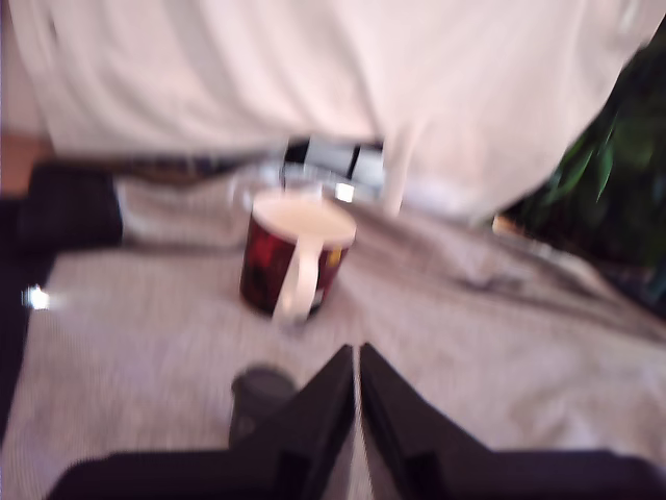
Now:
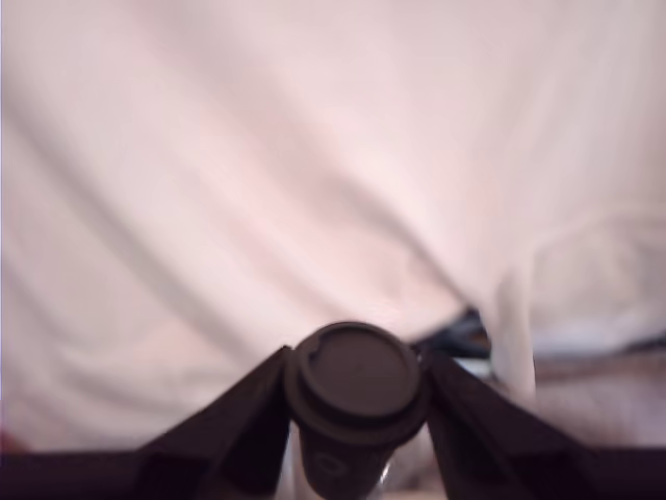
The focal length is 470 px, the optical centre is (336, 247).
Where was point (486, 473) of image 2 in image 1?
on the gripper
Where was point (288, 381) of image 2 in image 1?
on the gripper
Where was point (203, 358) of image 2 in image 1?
[204, 97]
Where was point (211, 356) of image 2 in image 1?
[210, 98]
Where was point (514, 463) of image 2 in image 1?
on the gripper
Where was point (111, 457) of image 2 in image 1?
on the gripper
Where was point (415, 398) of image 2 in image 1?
on the gripper
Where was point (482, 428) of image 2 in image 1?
on the gripper
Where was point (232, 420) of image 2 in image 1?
on the gripper
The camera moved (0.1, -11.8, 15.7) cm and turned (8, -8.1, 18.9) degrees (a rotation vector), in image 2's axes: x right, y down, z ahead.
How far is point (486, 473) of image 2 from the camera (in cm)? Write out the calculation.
Same point in image 1: it moves with the camera, so can't triangulate
Depth by eye: about 8.3 cm
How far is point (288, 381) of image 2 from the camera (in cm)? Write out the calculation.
Same point in image 1: it moves with the camera, so can't triangulate
Depth by eye: about 10.6 cm
